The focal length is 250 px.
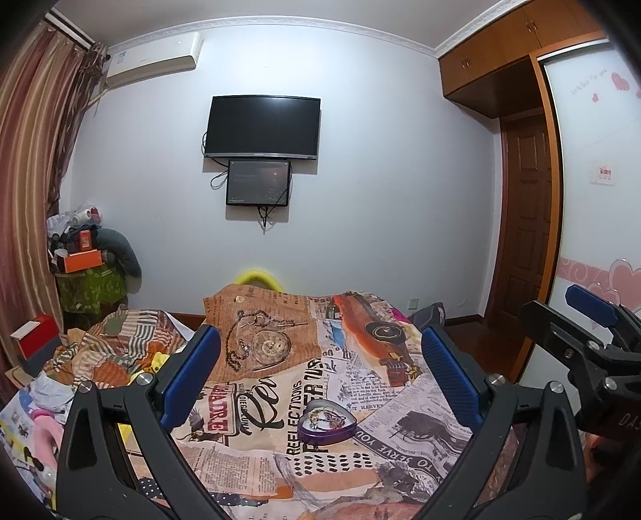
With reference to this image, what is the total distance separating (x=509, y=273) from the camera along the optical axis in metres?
1.708

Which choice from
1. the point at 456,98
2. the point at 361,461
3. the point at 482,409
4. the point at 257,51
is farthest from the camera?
the point at 456,98

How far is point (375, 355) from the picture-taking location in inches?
29.94

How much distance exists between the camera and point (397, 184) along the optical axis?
1683 mm

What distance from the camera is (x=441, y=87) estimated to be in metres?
1.583

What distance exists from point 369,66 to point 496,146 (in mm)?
1421

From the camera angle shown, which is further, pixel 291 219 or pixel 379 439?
pixel 291 219

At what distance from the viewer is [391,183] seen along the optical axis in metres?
1.674

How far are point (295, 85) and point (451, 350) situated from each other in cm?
183.6

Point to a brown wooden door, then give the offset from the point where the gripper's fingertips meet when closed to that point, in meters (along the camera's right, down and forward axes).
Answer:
(525, 224), offset (1.711, -0.313, 1.397)

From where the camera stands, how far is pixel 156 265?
1473mm

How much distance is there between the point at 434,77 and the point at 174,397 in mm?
2440

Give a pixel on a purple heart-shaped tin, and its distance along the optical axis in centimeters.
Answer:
[327, 425], 35.2 centimeters

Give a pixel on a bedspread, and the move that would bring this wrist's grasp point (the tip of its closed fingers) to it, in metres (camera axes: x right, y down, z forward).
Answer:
(277, 400), offset (-0.094, 0.270, 0.326)

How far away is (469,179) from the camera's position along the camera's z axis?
1789mm

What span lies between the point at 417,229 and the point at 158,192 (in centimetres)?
191.5

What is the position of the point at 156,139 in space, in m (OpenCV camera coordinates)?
(-1.163, -0.837, 1.306)

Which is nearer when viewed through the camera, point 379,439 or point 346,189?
point 379,439

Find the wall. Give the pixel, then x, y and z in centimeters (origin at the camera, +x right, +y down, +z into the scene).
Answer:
(381,224), at (42.8, -23.7, 172.0)

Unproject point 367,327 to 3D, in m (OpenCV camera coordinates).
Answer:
(0.179, 0.269, 0.909)

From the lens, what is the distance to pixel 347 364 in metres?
0.620

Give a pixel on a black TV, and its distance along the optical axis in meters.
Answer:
[261, 126], 1.377 meters
